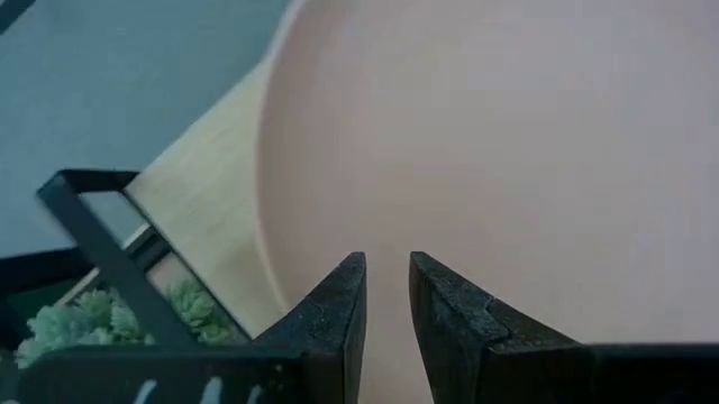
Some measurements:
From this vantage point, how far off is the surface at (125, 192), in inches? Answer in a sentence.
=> The camera is separated from the surface at (125, 192) by 5.4 in.
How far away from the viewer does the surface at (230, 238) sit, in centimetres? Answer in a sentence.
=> In this image, the depth of the surface at (230, 238) is roughly 13.4 cm.
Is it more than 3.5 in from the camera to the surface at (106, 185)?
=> yes
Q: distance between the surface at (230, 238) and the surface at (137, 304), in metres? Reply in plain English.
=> Straight-line distance, the surface at (230, 238) to the surface at (137, 304): 0.038 m.
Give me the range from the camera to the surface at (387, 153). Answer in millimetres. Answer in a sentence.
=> Seen from the camera, the surface at (387, 153) lies at a depth of 140 mm.
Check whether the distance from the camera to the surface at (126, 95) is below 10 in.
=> no
